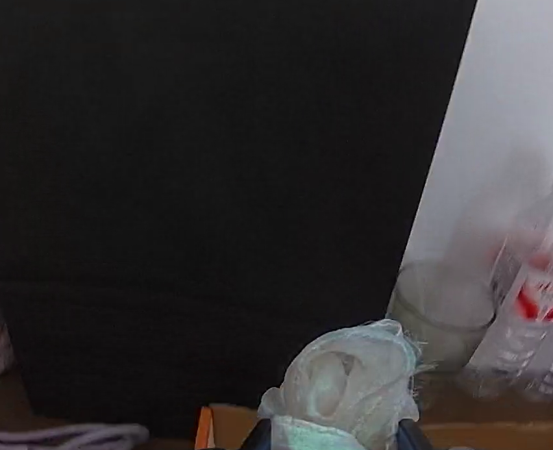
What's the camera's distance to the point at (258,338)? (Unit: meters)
Maybe 0.285 meters.
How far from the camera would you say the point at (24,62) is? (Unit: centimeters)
Around 21.7 centimeters.
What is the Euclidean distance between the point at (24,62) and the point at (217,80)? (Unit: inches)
~4.1 inches
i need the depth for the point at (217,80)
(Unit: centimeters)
21.9 centimeters.
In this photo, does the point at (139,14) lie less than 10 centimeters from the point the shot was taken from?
No.
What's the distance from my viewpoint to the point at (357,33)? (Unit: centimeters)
I'd estimate 20.0 centimeters.
